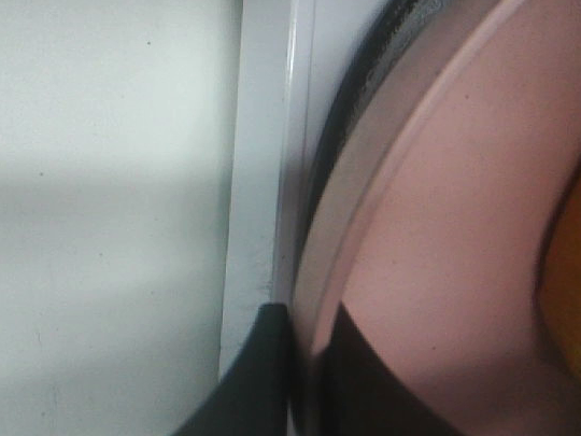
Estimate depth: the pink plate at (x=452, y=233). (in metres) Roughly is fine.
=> 0.13
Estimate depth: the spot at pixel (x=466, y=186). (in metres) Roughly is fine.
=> 0.12
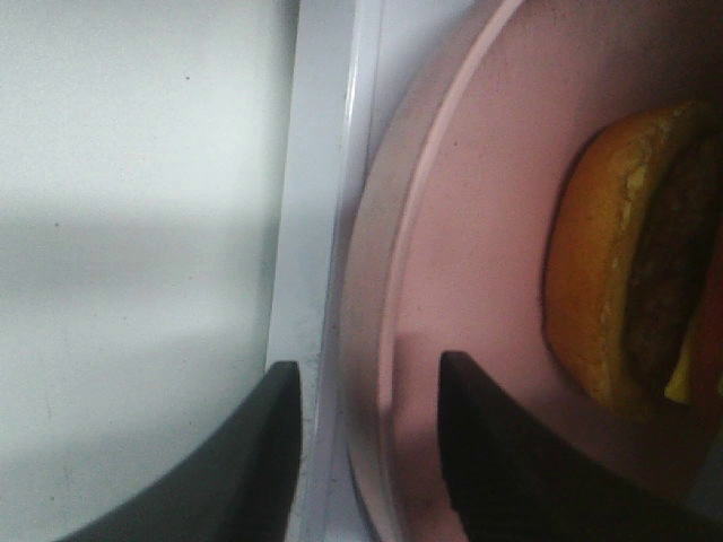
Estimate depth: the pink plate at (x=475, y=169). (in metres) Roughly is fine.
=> 0.16
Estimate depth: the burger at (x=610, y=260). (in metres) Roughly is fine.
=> 0.17
